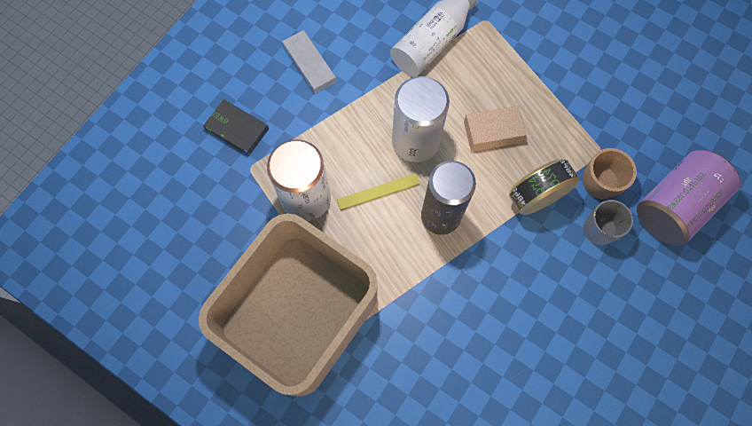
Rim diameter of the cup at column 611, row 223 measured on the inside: 1.8 inches
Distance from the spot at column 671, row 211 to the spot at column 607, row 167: 4.7 inches
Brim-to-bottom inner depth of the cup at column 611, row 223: 1.8 inches
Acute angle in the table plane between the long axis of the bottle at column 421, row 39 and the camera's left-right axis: 49 deg
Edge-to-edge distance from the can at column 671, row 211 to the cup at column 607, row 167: 0.9 inches
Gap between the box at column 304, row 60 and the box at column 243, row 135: 3.2 inches
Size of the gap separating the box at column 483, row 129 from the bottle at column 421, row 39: 3.5 inches
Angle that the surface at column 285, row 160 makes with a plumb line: 90 deg
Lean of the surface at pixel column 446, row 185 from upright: 90 deg
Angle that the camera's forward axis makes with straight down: 18 deg
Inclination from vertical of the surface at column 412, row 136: 0 deg
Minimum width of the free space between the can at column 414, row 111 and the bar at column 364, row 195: 0.6 inches
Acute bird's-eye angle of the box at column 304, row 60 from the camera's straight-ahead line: 32 deg
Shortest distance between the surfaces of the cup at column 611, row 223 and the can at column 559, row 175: 1.4 inches
